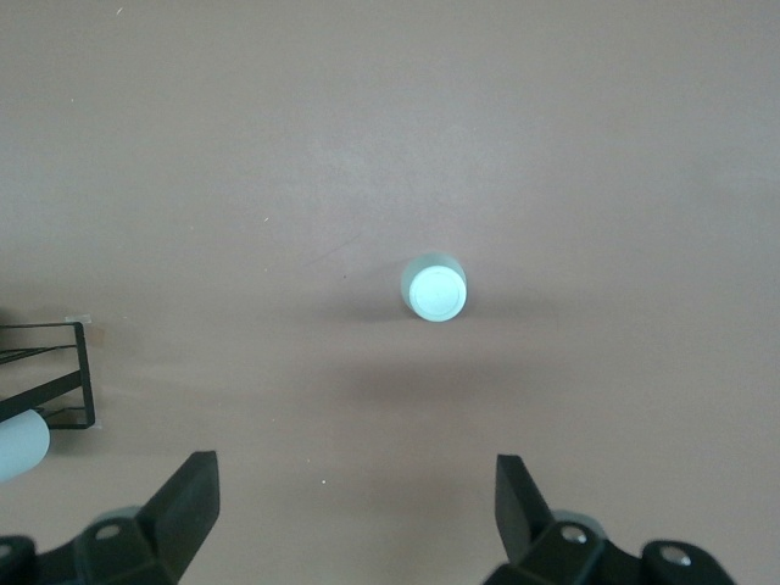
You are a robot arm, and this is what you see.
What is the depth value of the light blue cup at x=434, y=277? The depth is 467 millimeters.
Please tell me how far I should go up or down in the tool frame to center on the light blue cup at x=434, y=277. Moving 41 millimeters up aligns it.
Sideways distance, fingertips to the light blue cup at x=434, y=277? It's 55 millimeters to the right.
